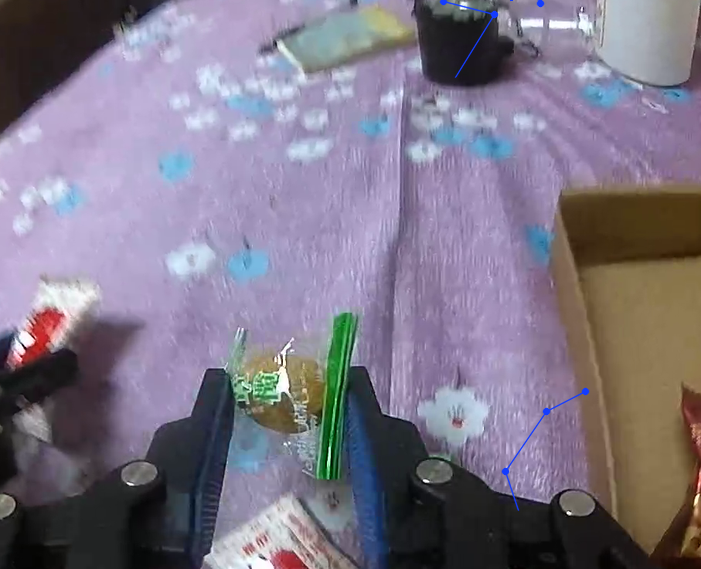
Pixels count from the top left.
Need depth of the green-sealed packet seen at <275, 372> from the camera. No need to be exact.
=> 119 mm
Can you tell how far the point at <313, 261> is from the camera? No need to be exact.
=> 221 mm
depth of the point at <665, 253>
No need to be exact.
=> 187 mm
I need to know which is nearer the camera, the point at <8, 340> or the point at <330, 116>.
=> the point at <8, 340>
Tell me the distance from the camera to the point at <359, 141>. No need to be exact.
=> 271 mm
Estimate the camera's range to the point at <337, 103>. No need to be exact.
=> 311 mm
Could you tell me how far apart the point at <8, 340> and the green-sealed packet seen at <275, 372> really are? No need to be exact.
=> 146 mm
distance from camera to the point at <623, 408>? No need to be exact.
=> 154 mm
